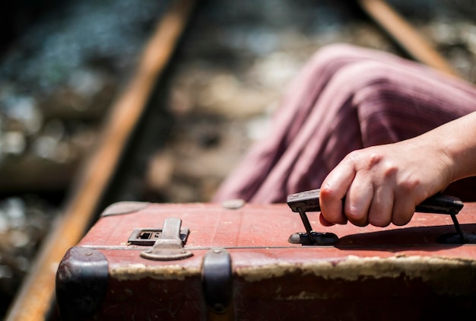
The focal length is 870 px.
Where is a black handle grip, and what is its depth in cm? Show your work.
Pixel: (424, 207)
Endpoints: (287, 201), (462, 205)
Size in the image = √((462 - 287)² + (205 - 201)²) = 175 px
Physical size ≈ 13.2 cm
Depth = focal length × physical size / size in the image = 870 × 13.2 / 175 = 65.6 cm
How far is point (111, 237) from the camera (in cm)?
72.5
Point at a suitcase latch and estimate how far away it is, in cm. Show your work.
Pixel: (166, 242)
Endpoints: (143, 257), (187, 229)
Size in the image = √((187 - 143)² + (257 - 229)²) = 52 px
Physical size ≈ 4.1 cm
Depth = focal length × physical size / size in the image = 870 × 4.1 / 52 = 68.6 cm
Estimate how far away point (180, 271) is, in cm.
65.1
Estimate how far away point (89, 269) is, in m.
0.657
